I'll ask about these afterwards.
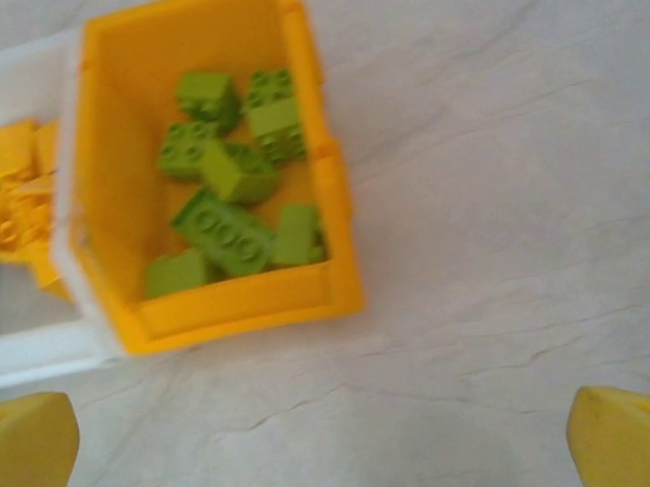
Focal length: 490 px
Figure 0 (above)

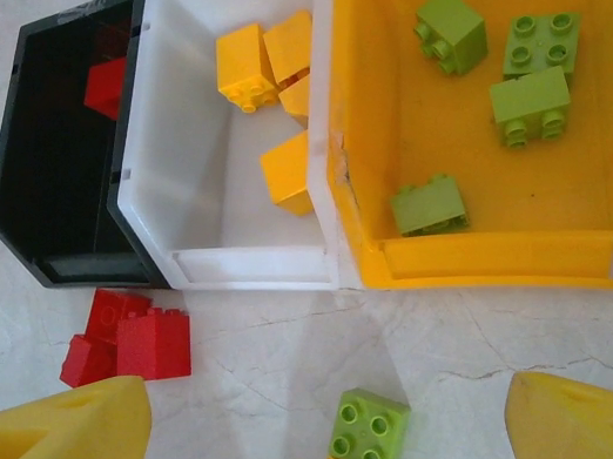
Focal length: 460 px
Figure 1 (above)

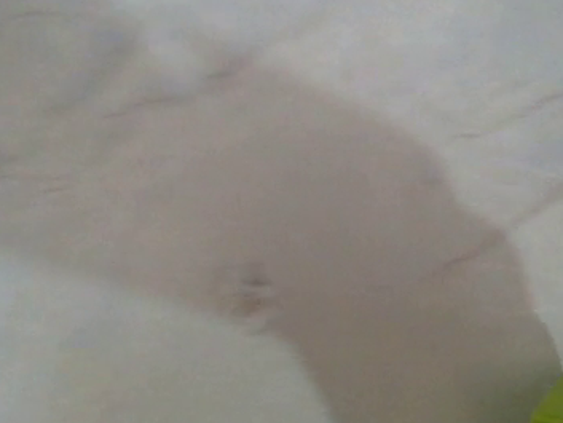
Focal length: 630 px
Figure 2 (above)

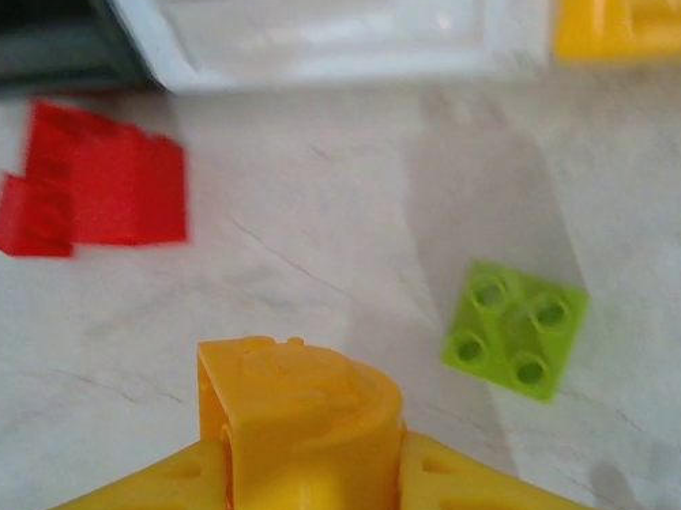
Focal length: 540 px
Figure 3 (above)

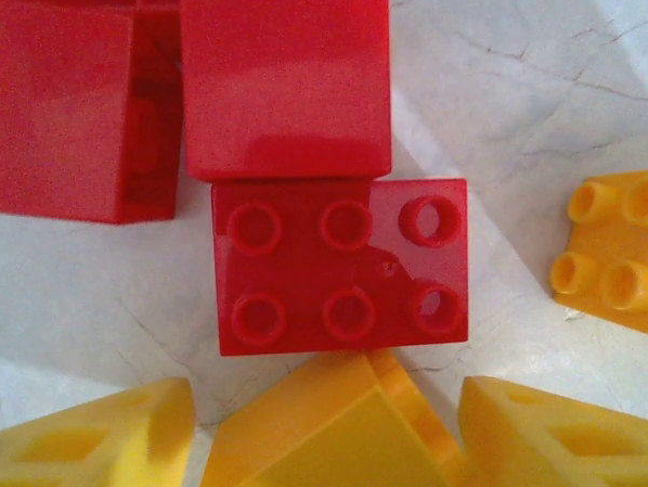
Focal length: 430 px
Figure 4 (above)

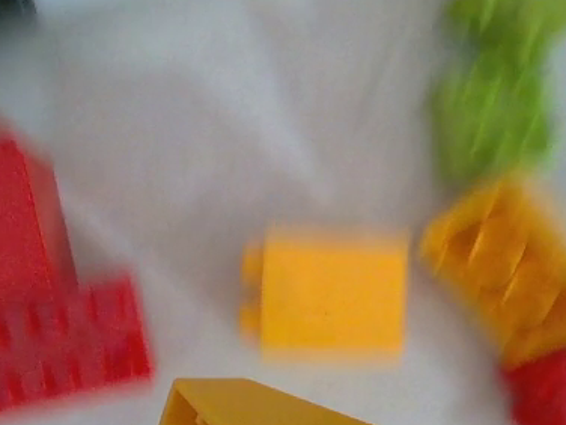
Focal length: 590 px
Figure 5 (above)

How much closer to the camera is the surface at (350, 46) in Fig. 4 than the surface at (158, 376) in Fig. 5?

11.3 cm.

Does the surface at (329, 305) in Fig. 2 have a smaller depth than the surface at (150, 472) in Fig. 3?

No.

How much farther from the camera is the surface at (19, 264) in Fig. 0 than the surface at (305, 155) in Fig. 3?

11.5 cm.

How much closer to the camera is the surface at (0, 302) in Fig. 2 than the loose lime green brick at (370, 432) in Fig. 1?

11.7 cm.

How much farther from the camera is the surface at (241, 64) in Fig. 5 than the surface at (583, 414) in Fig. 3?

3.1 cm.

